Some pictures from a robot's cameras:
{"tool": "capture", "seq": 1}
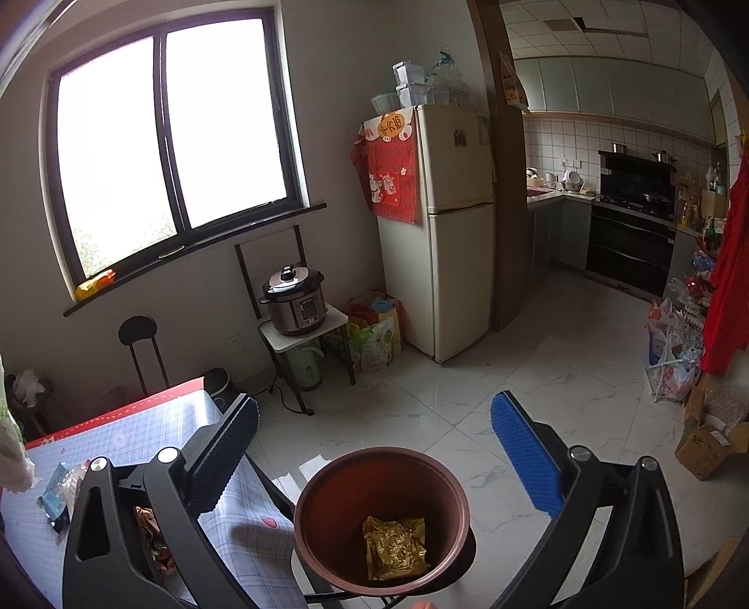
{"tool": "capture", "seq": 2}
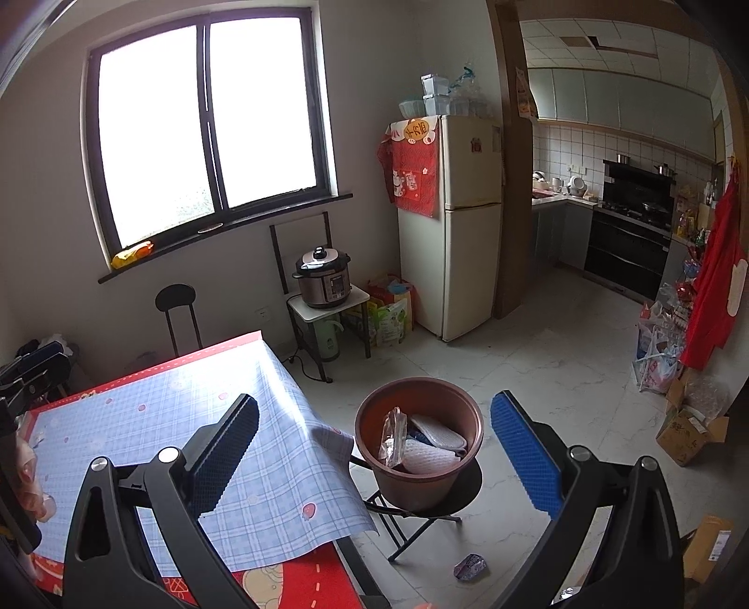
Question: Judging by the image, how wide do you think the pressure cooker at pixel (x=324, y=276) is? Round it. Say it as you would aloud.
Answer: twenty-seven centimetres

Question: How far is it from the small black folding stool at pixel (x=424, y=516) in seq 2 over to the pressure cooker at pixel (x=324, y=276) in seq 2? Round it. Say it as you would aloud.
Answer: one hundred eleven centimetres

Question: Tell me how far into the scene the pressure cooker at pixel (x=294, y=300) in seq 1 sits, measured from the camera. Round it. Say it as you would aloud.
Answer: one hundred nineteen centimetres

